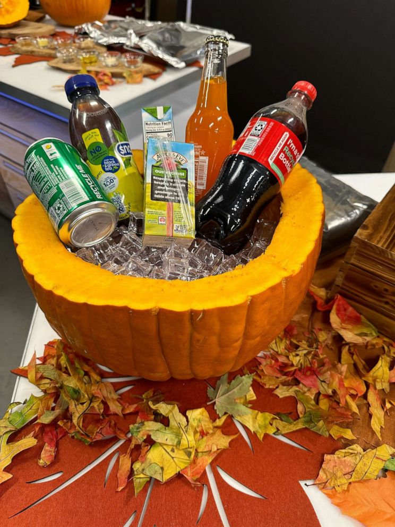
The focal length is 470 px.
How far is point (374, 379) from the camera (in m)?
0.58
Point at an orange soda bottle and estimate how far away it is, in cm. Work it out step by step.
Location: (211, 118)
Endpoints: (196, 202), (217, 35)
Size in pixels = sqrt((217 - 196)^2 + (202 - 35)^2) = 168 px
Real size ≈ 21.5 cm
Distance from the camera = focal length * real size / size in pixels = 470 * 21.5 / 168 = 60.1 cm
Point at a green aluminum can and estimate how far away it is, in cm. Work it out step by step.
Location: (69, 193)
Endpoints: (35, 141), (100, 241)
Size in pixels = sqrt((100 - 35)^2 + (241 - 141)^2) = 119 px
Real size ≈ 12.5 cm
Distance from the camera = focal length * real size / size in pixels = 470 * 12.5 / 119 = 49.4 cm
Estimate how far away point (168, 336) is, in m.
0.47
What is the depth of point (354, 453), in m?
0.52
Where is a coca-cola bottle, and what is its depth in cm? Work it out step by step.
Location: (255, 170)
Endpoints: (210, 241), (309, 82)
Size in pixels = sqrt((309 - 210)^2 + (241 - 82)^2) = 187 px
Real size ≈ 22.3 cm
Distance from the camera = focal length * real size / size in pixels = 470 * 22.3 / 187 = 56.0 cm
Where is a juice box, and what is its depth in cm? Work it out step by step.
Location: (169, 193)
Endpoints: (166, 245), (170, 141)
Size in pixels = sqrt((170 - 166)^2 + (245 - 141)^2) = 104 px
Real size ≈ 12.0 cm
Distance from the camera = focal length * real size / size in pixels = 470 * 12.0 / 104 = 54.2 cm
